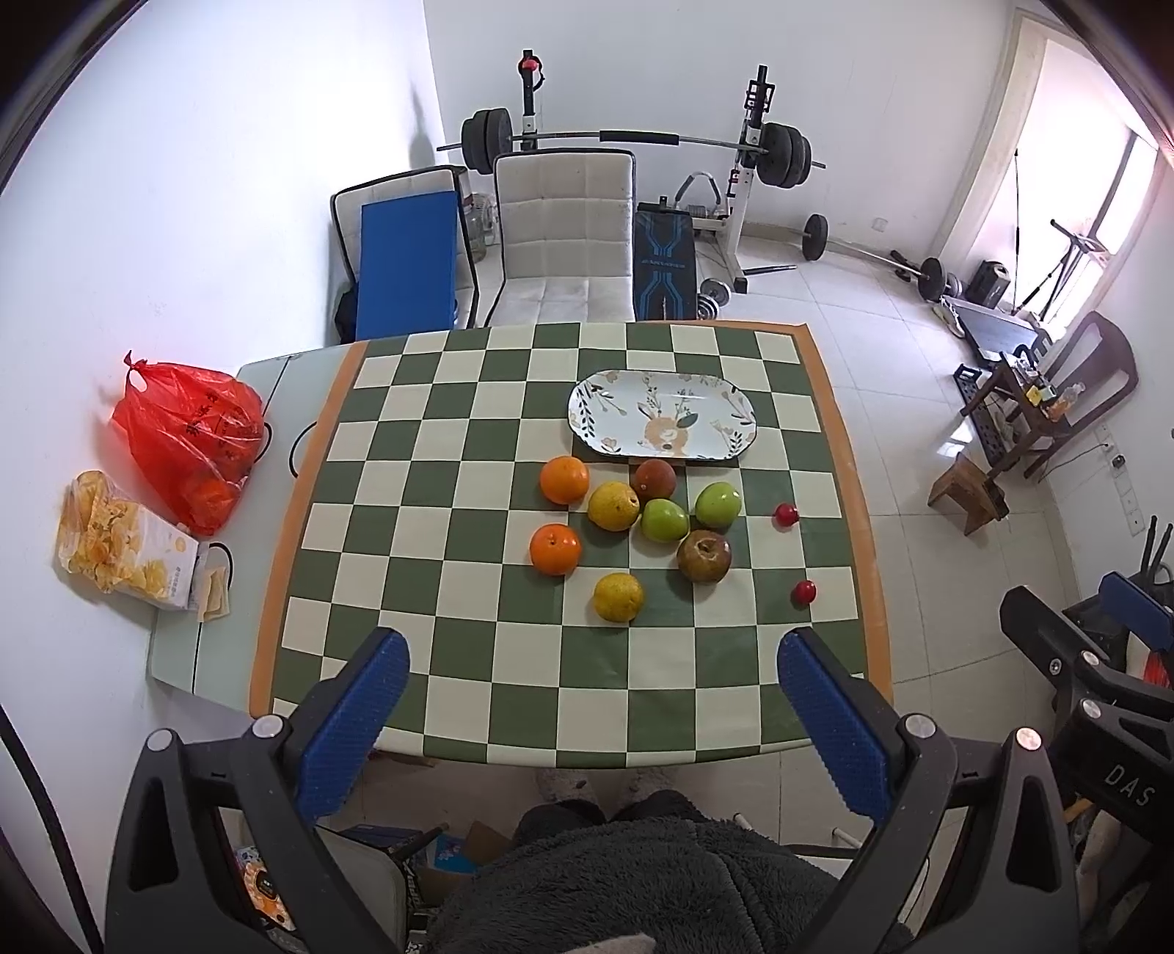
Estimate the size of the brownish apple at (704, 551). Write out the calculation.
True size ~ 6.3 cm
Opposite edges: (704, 529), (704, 583)
Size in the image = 583 - 529 = 54 px
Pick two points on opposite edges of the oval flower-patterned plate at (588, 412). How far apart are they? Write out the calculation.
True size ~ 27.3 cm
Opposite edges: (568, 410), (755, 422)
Size in the image = sqrt((755 - 568)**2 + (422 - 410)**2) = 187 px
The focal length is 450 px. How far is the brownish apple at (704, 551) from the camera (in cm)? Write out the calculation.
Depth = focal length * true size / size in the image = 450 * 6.3 / 54 = 52.5 cm
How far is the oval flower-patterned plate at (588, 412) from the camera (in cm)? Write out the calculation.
Depth = focal length * true size / size in the image = 450 * 27.3 / 187 = 65.7 cm
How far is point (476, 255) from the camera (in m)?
2.021
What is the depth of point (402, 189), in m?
0.966
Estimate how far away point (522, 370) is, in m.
0.691
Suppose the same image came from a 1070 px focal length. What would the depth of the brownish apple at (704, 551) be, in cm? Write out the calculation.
Depth = focal length * true size / size in the image = 1070 * 6.3 / 54 = 124.8 cm
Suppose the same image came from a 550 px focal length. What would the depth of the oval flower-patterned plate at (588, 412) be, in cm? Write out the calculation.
Depth = focal length * true size / size in the image = 550 * 27.3 / 187 = 80.3 cm
